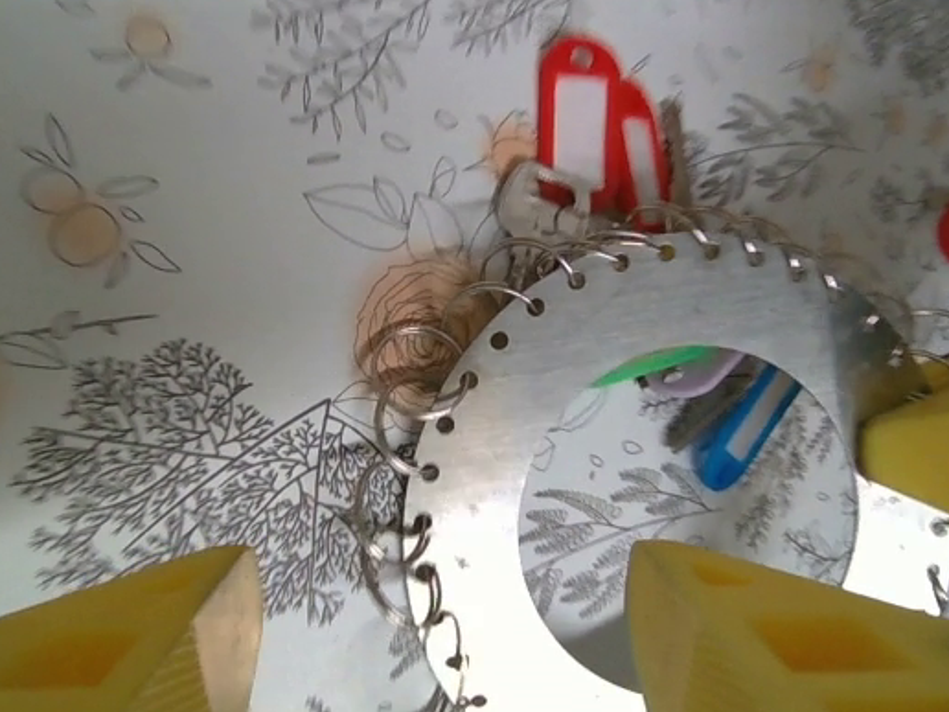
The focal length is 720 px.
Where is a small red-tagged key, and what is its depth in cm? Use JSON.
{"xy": [598, 122], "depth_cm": 20.1}
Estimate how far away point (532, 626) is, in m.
0.171
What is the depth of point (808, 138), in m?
0.246
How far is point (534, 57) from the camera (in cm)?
19.2
